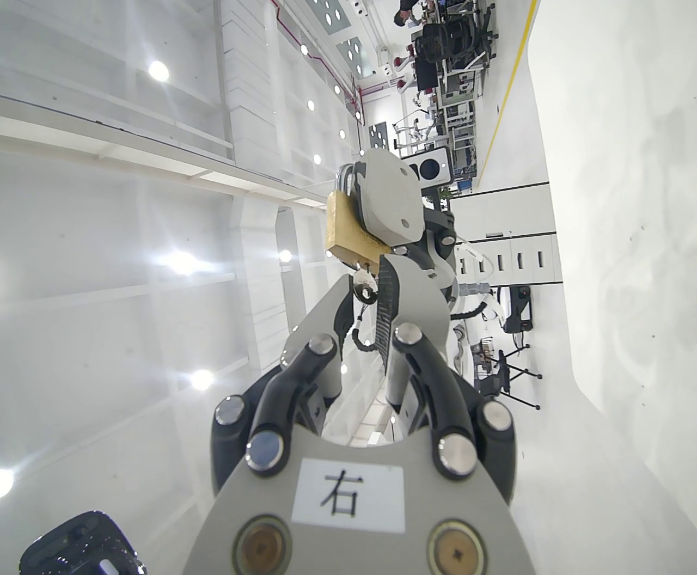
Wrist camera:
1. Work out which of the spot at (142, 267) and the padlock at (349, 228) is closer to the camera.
the padlock at (349, 228)
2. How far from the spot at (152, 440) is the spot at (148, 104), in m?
~4.52 m
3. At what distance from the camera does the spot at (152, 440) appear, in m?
~3.06 m
